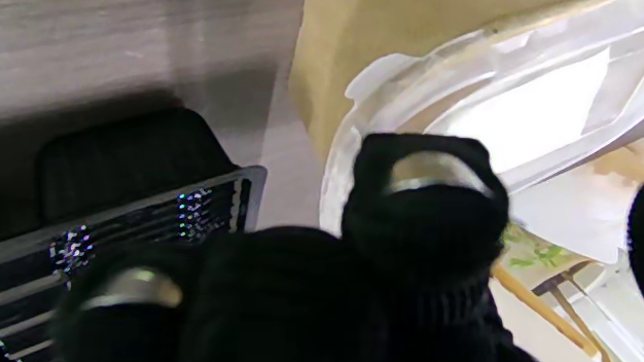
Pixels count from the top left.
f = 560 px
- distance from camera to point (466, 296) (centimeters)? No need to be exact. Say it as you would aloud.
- Seven centimetres
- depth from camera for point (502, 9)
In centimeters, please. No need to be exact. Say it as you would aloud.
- Fourteen centimetres
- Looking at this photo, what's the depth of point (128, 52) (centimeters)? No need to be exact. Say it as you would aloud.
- Sixteen centimetres
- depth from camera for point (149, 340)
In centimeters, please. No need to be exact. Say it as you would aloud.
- Seven centimetres
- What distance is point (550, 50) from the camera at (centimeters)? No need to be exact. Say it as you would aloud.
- Fifteen centimetres
